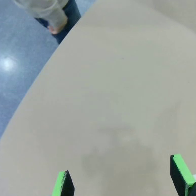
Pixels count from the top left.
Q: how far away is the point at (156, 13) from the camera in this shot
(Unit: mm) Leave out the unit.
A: 506
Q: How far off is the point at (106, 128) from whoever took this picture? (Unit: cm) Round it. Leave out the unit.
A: 45
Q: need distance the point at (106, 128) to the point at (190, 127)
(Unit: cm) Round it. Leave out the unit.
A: 22
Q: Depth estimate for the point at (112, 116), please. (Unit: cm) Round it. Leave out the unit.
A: 45
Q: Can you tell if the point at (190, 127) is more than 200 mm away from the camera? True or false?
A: True.
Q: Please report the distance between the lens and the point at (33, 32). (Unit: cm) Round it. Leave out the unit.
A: 158
